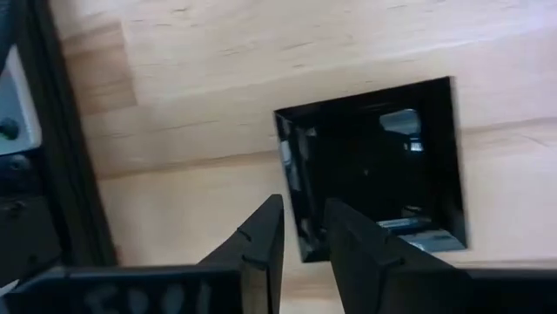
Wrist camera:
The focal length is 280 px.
The square plate located at (374, 166) has a depth from the camera of twelve centimetres.
The point at (48, 163) has a depth from the camera of thirteen centimetres.
The point at (161, 135) has a depth from the camera of fourteen centimetres.
The point at (83, 67) has a depth from the camera of fourteen centimetres.
The point at (186, 171) has a depth from the camera of fourteen centimetres.
